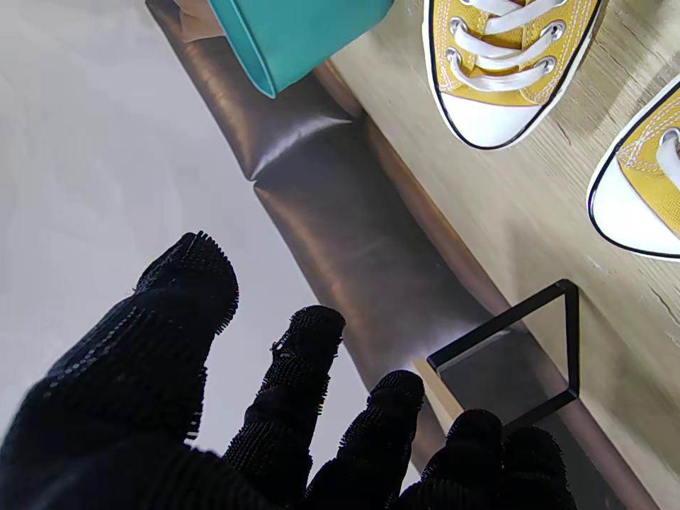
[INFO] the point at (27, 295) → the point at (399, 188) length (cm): 60
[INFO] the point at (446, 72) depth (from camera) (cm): 26
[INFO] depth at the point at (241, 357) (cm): 55
